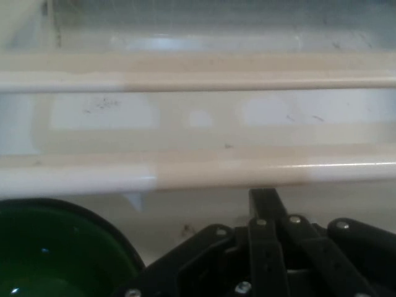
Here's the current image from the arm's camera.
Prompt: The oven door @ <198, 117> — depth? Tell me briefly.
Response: 0.329 m or so.

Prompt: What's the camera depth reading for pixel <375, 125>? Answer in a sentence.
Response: I'd estimate 0.341 m.

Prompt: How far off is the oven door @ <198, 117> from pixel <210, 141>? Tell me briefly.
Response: Around 0.026 m, point to point.

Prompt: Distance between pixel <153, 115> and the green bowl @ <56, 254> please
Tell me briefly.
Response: About 0.142 m, straight-line.

